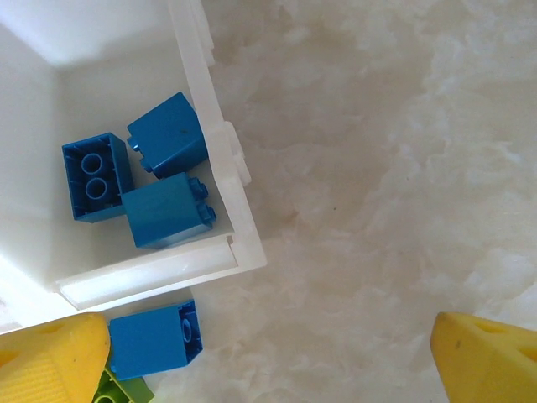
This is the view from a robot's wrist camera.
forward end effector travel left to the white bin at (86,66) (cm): 18.4
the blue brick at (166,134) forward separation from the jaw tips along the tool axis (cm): 11.9
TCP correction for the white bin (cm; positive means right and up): [-12.9, +6.0]
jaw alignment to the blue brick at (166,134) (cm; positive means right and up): [-5.9, +2.7]
